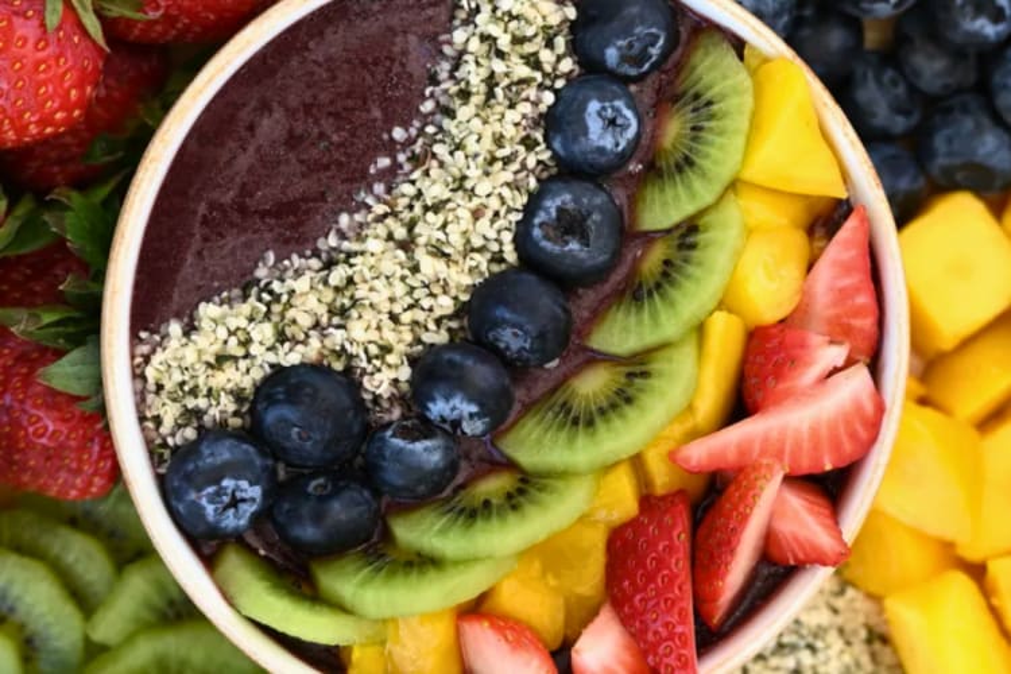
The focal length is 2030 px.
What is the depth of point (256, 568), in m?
0.33
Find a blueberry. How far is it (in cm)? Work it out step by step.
Location: (309, 415)
Endpoints: (254, 396), (364, 436)
Apparent size = sqrt((364 - 254)**2 + (436 - 396)**2) = 117 px
Real size ~ 1.9 cm
Depth = focal length * real size / apparent size = 2030 * 1.9 / 117 = 33.0 cm
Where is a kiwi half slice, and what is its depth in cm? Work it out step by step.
Location: (495, 515)
Endpoints: (395, 539), (595, 491)
Apparent size = sqrt((595 - 395)**2 + (539 - 491)**2) = 206 px
Real size ~ 3.3 cm
Depth = focal length * real size / apparent size = 2030 * 3.3 / 206 = 32.5 cm
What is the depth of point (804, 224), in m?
0.35
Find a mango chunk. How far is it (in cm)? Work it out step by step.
Location: (933, 475)
Endpoints: (929, 407), (937, 537)
Apparent size = sqrt((937 - 929)**2 + (537 - 407)**2) = 130 px
Real size ~ 2.4 cm
Depth = focal length * real size / apparent size = 2030 * 2.4 / 130 = 37.5 cm
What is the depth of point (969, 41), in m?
0.37
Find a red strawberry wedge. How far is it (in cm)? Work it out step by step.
Location: (797, 430)
Endpoints: (676, 463), (883, 403)
Apparent size = sqrt((883 - 676)**2 + (463 - 403)**2) = 216 px
Real size ~ 3.6 cm
Depth = focal length * real size / apparent size = 2030 * 3.6 / 216 = 33.8 cm
